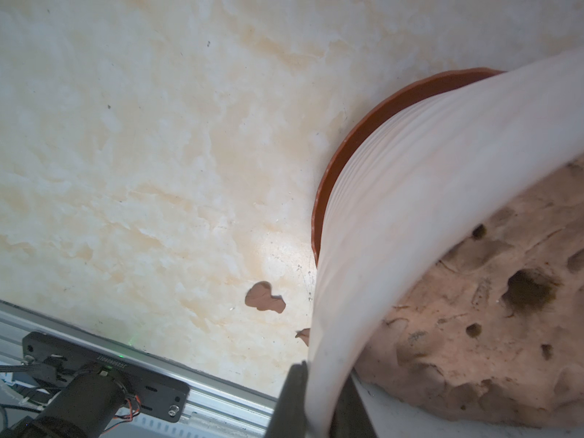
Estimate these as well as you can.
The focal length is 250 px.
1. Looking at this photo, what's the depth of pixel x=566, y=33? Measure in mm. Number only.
154
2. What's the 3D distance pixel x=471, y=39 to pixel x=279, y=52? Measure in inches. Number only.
5.2
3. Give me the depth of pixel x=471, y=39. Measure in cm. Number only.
16.3
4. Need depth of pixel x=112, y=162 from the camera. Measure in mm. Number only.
230
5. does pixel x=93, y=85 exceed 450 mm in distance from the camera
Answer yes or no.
No
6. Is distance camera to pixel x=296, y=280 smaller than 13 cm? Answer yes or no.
No
